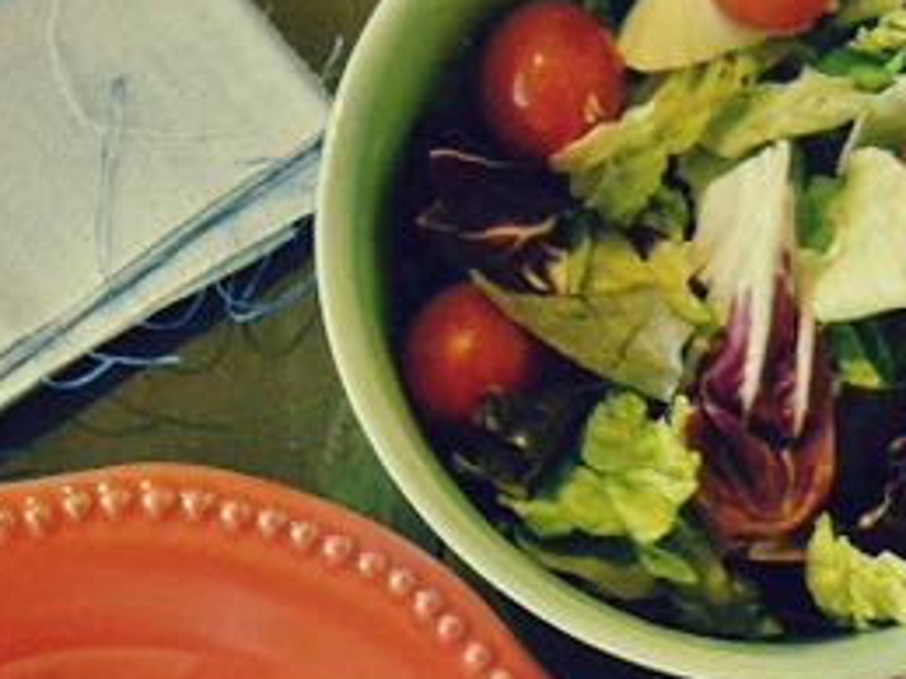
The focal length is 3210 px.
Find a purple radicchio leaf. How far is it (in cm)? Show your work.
Pixel: (760, 365)
Edges: (750, 159), (767, 554)
Apparent size = √((767 − 750)² + (554 − 159)²) = 395 px
Real size ≈ 7.7 cm
Depth = focal length × real size / apparent size = 3210 × 7.7 / 395 = 62.6 cm
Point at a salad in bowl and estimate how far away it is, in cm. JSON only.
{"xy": [764, 271], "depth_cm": 62.1}
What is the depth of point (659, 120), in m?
0.635
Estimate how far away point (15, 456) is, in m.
0.709
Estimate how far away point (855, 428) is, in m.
0.640
